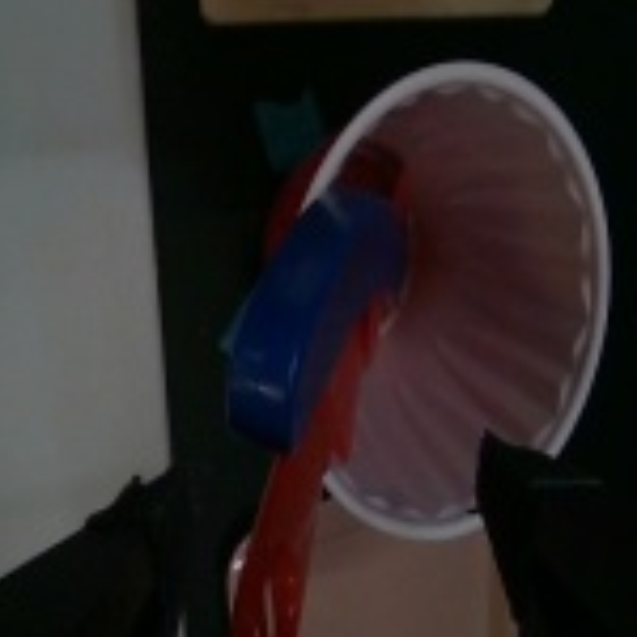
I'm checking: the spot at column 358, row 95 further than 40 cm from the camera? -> No
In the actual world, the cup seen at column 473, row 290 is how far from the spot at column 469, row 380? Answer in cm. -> The distance is about 2.7 cm.
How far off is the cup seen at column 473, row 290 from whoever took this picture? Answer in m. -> It's 0.268 m away.
